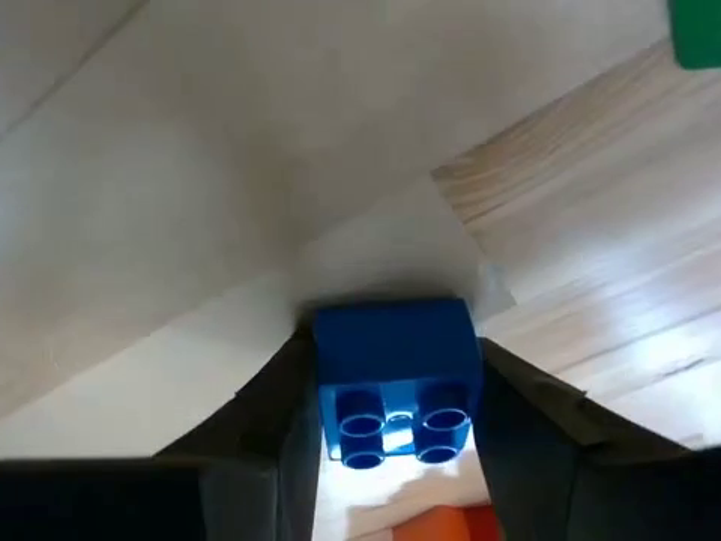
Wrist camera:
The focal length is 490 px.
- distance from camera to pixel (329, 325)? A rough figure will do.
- Around 0.10m
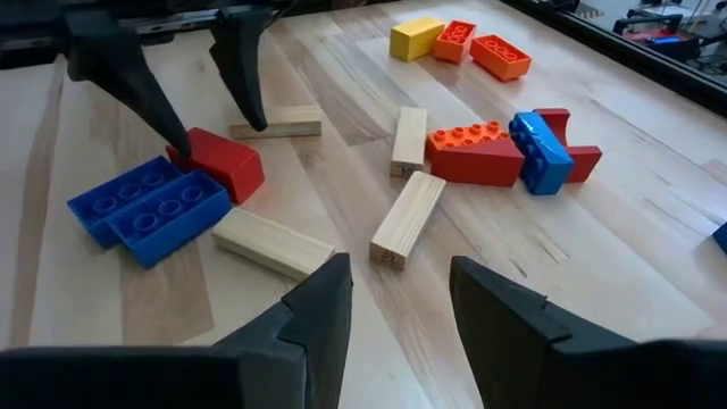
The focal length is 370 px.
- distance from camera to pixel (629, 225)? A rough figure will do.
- Around 0.26m
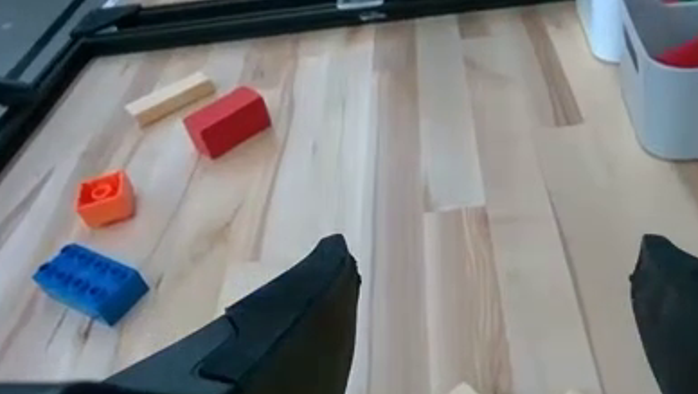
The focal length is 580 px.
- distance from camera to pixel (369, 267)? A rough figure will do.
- Around 0.38m
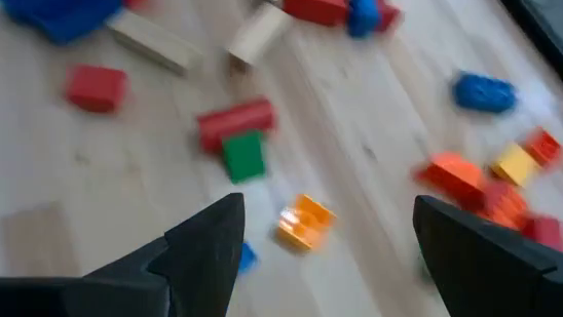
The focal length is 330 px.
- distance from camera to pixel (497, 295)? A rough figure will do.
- Around 0.07m
